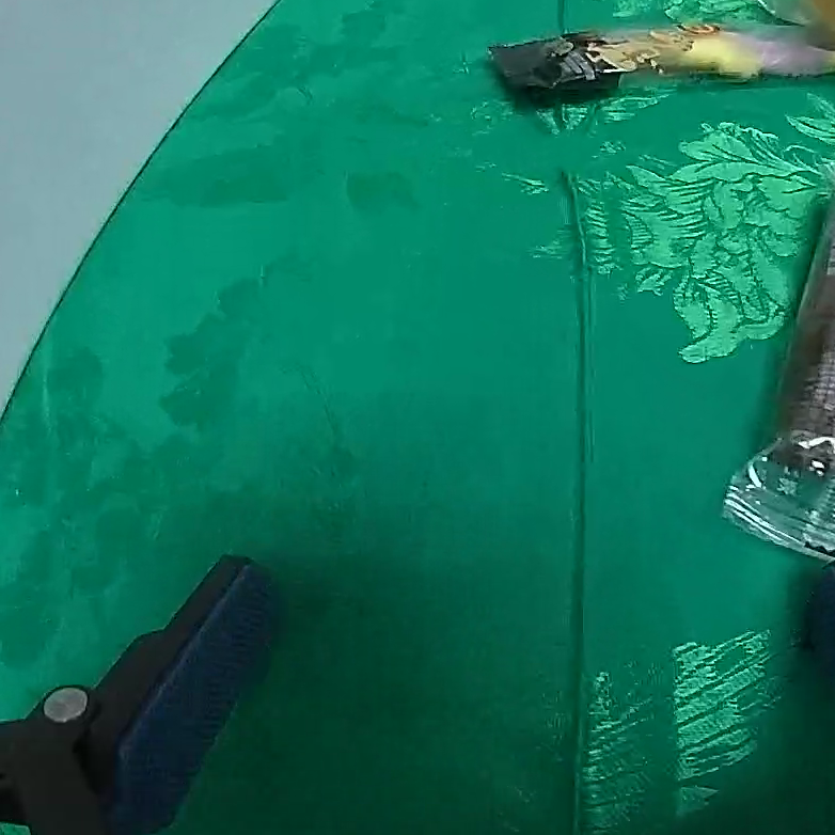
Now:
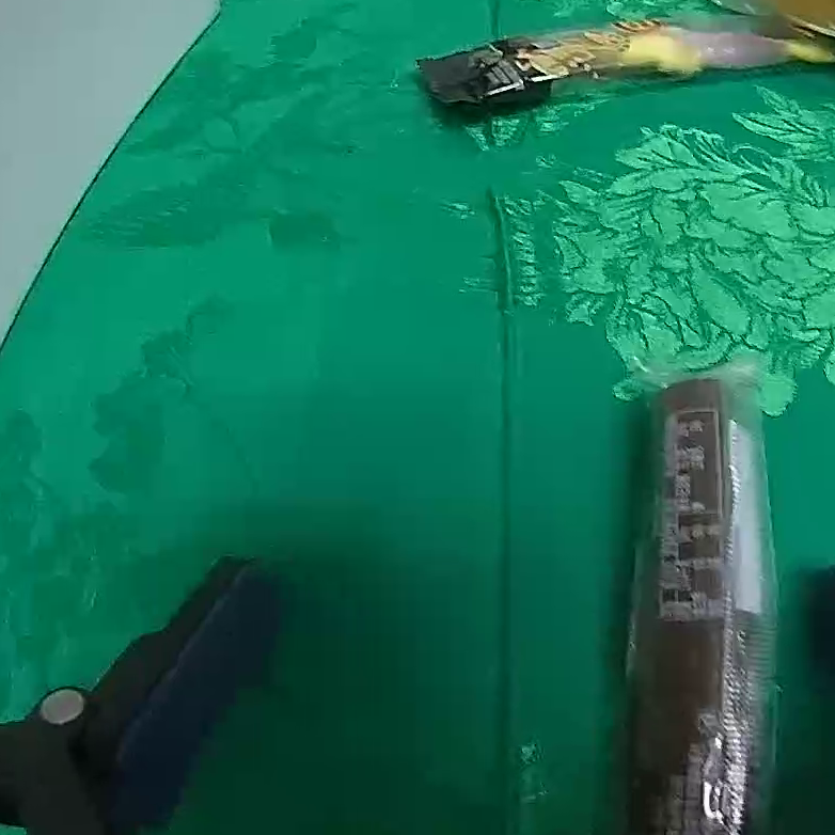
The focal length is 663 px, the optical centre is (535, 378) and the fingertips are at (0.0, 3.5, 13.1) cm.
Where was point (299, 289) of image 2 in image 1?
[377, 249]
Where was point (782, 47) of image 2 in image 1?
[830, 58]
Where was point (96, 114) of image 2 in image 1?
[169, 76]
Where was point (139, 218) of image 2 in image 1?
[209, 176]
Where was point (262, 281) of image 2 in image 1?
[338, 239]
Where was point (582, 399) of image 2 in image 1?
[653, 361]
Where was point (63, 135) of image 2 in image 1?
[138, 91]
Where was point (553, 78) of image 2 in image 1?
[622, 71]
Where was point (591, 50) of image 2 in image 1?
[656, 48]
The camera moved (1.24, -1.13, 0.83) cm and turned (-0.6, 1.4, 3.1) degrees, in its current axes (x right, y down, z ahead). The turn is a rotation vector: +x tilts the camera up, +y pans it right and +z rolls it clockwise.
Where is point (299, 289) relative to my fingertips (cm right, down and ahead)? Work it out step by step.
Match in image 1: (377, 249)
Lens distortion: too large to triangulate
Depth ≈ 15.8 cm
Right of the camera ≈ -5.9 cm
Down from the camera ≈ -2.2 cm
Offset = (right, down, depth) - fingertips = (-5.9, -2.2, 15.8) - (0.0, 3.5, 13.1) = (-5.9, -5.7, 2.7) cm
Between the fingers? no
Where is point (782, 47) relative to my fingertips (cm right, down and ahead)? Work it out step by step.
Match in image 1: (830, 58)
Lens distortion: too large to triangulate
Depth ≈ 21.7 cm
Right of the camera ≈ 9.4 cm
Down from the camera ≈ -12.6 cm
Offset = (right, down, depth) - fingertips = (9.4, -12.6, 21.7) - (0.0, 3.5, 13.1) = (9.4, -16.1, 8.6) cm
Between the fingers? no
